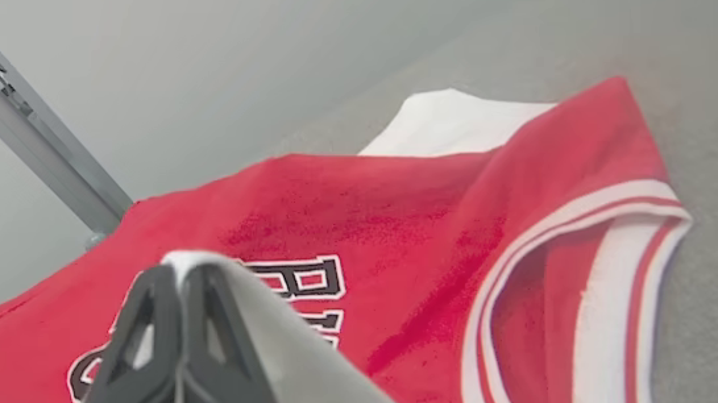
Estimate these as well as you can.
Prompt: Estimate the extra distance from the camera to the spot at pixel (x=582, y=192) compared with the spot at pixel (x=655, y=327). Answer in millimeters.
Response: The difference in camera distance, the spot at pixel (x=582, y=192) minus the spot at pixel (x=655, y=327), is 42 mm.

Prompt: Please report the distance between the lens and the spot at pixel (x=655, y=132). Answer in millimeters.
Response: The spot at pixel (x=655, y=132) is at a depth of 293 mm.

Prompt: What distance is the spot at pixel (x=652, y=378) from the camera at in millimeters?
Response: The spot at pixel (x=652, y=378) sits 219 mm from the camera.

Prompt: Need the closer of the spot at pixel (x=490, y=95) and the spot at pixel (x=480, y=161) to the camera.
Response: In the depth comparison of the spot at pixel (x=490, y=95) and the spot at pixel (x=480, y=161), the closer one is the spot at pixel (x=480, y=161).

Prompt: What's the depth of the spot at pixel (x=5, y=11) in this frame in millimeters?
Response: The depth at the spot at pixel (x=5, y=11) is 604 mm.

